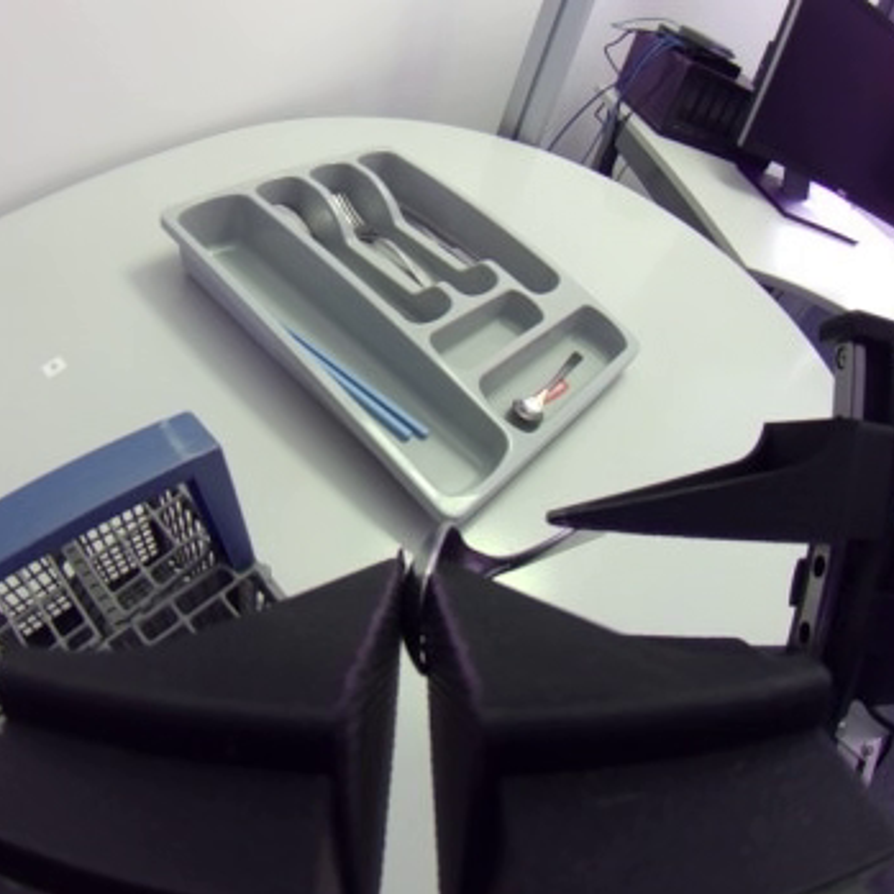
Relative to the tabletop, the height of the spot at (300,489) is 0 centimeters.
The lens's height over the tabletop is 34 centimeters.
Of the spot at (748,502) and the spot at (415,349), the spot at (415,349) is lower.
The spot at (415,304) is 2 centimeters above the tabletop.
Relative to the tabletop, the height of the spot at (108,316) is 0 centimeters.
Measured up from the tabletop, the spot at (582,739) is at 30 centimeters.
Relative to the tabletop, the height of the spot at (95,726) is 29 centimeters.
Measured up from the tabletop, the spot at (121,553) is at 12 centimeters.
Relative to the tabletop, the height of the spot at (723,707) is 30 centimeters.
